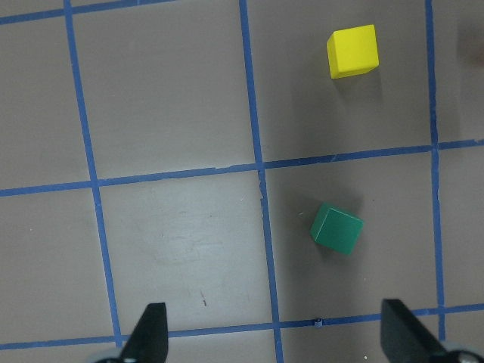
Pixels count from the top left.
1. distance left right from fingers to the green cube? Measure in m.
Right by 0.104 m
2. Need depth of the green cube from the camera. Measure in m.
~0.449 m
